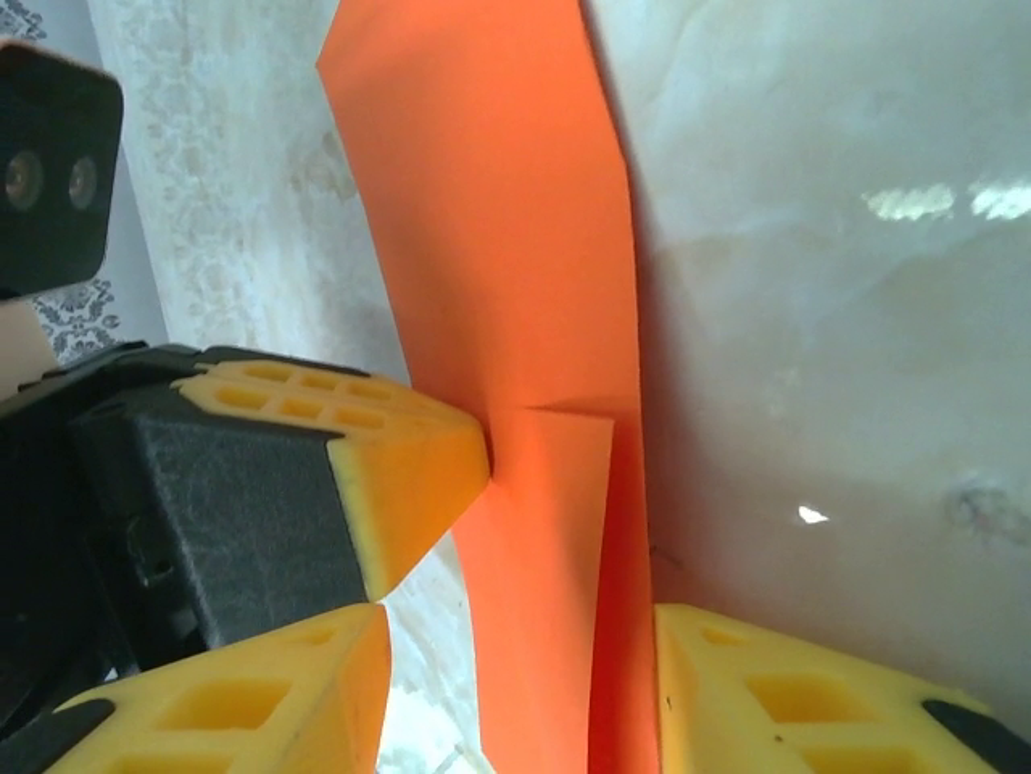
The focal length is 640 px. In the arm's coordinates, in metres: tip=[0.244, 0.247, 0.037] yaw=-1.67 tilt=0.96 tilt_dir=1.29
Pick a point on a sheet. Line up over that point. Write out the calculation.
Sheet: at (516, 274)
Going straight down, the gripper lands at: (636, 578)
Offset right in the picture ≈ -0.033 m
Offset up in the picture ≈ 0.047 m
Picture right, in the arm's axes = (cos(yaw), sin(yaw)) = (cos(-1.67), sin(-1.67)) = (-0.099, -0.995)
Picture up, in the arm's axes = (-sin(yaw), cos(yaw)) = (0.995, -0.099)
Move = offset right · picture right + offset up · picture up = -0.033 · (-0.099, -0.995) + 0.047 · (0.995, -0.099) = (0.050, 0.028) m
Target = tip + move = (0.244, 0.247) + (0.050, 0.028) = (0.294, 0.275) m
Distance to move = √(0.050² + 0.028²) = 0.057 m
Lined up to begin with (within 0.02 m)? 0.057 ≥ 0.02, so no
